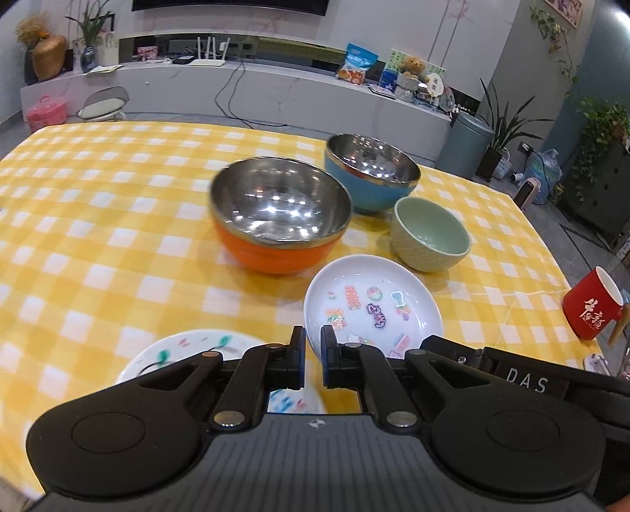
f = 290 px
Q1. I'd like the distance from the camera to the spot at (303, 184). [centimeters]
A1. Around 28 cm

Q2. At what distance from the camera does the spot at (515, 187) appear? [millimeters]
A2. Around 1857 mm

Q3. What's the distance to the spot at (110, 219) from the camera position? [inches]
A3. Around 11 in

